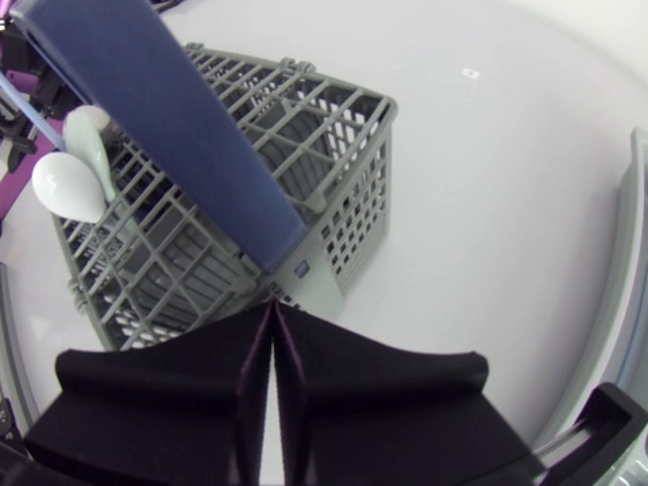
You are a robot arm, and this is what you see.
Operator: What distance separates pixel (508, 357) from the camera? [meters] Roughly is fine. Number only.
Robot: 0.17
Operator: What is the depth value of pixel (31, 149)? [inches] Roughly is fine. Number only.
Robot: 6
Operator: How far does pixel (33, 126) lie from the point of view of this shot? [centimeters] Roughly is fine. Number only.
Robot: 15
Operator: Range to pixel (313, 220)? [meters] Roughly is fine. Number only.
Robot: 0.12
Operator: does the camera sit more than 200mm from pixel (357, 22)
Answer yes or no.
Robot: Yes.
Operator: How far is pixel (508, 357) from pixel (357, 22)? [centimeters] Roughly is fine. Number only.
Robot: 43
